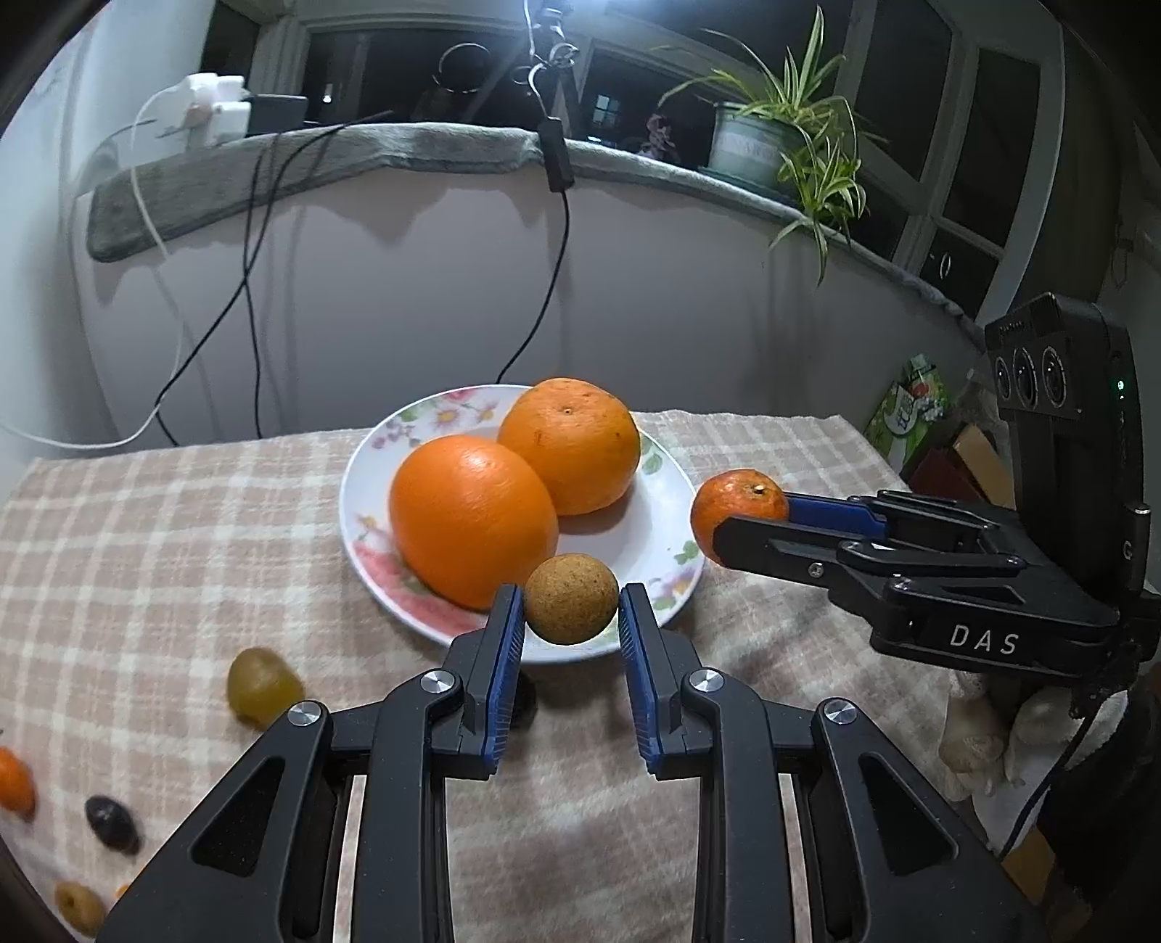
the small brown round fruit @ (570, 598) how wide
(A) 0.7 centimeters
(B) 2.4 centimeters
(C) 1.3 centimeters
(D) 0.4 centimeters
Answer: B
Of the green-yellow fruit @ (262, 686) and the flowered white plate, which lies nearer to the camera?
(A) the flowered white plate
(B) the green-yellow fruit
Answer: B
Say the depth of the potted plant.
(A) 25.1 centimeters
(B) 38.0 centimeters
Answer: B
